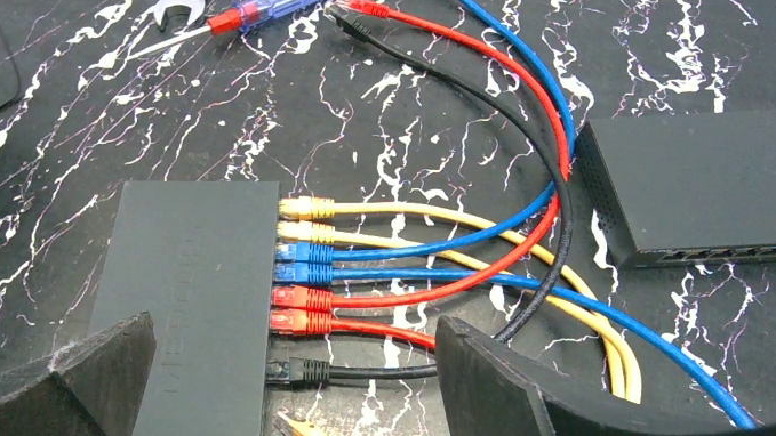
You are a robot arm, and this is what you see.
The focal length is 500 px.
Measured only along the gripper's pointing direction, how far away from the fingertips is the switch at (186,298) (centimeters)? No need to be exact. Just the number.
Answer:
8
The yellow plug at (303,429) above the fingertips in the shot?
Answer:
no
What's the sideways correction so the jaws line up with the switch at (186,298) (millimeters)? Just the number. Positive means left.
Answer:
64
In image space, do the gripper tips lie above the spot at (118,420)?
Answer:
yes
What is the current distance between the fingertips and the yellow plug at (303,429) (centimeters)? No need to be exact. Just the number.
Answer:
12
